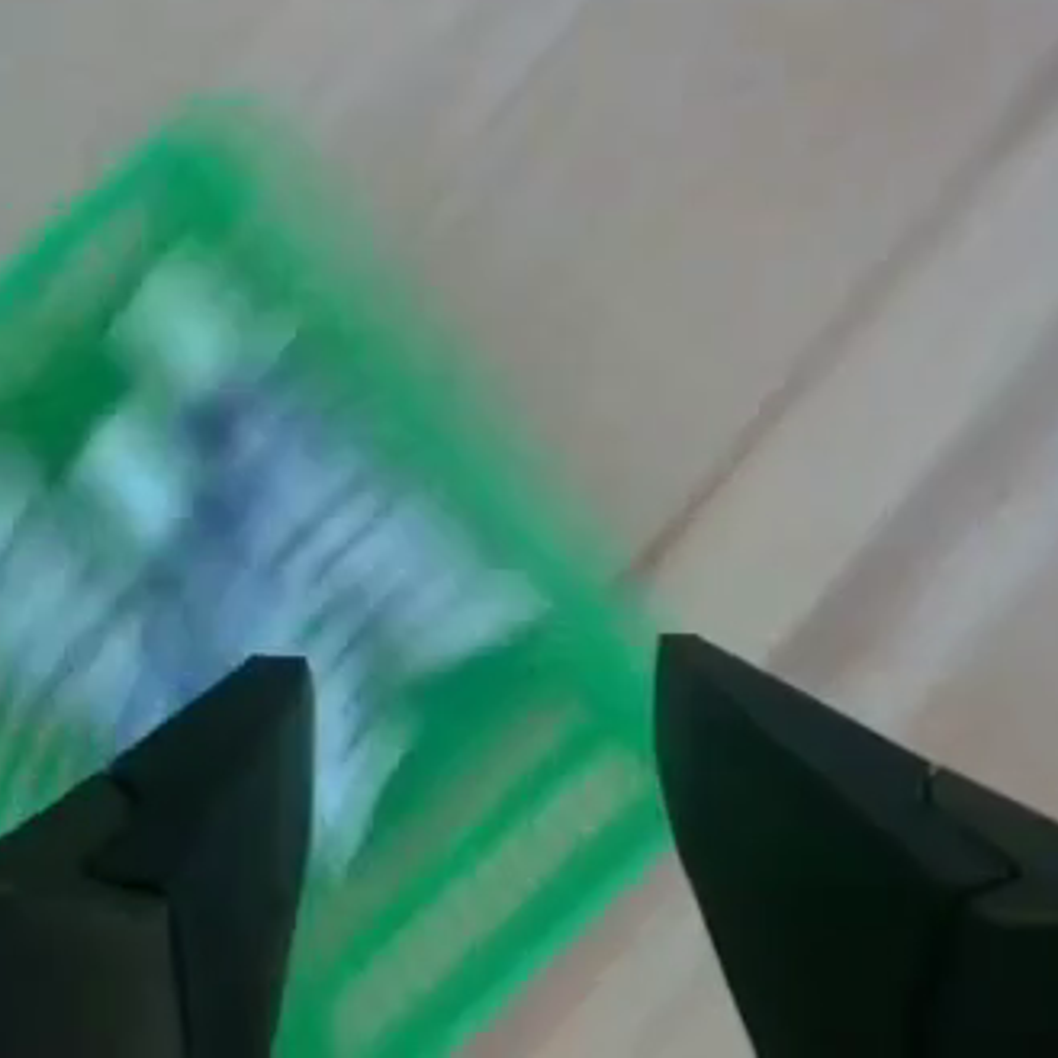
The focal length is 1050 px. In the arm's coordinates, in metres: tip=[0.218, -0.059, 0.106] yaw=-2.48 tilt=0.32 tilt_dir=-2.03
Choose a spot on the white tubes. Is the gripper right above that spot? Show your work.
White tubes: pixel (165, 548)
Where the gripper would land: (286, 483)
Gap right in the image ≈ -0.024 m
Gap up in the image ≈ -0.012 m
Image right, in the arm's axes = (cos(yaw), sin(yaw)) = (cos(-2.48), sin(-2.48)) = (-0.789, -0.614)
Image up, in the arm's axes = (-sin(yaw), cos(yaw)) = (0.614, -0.789)
Move = gap right · image right + gap up · image up = -0.024 · (-0.789, -0.614) + (-0.012) · (0.614, -0.789) = (0.012, 0.024) m
Goal = tip + move = (0.218, -0.059) + (0.012, 0.024) = (0.230, -0.035) m
Distance to move = √(0.012² + 0.024²) = 0.027 m
Lined up (within 0.02 m)? 0.027 ≥ 0.02, so no
